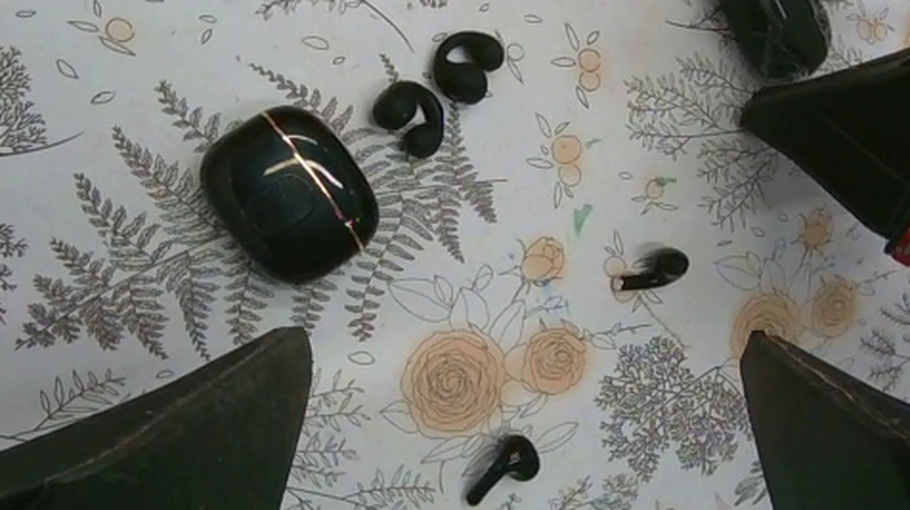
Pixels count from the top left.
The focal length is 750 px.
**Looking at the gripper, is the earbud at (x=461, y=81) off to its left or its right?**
Aligning the TCP with the earbud at (x=461, y=81) requires a shift to the left.

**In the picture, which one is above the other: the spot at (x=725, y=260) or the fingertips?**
The spot at (x=725, y=260) appears above the fingertips in the picture.

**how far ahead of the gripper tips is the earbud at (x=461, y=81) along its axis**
The earbud at (x=461, y=81) lies ahead of the gripper tips, along the gripper axis, by 134 mm.

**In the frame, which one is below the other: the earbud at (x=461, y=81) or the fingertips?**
In the frame, the fingertips are below the earbud at (x=461, y=81).

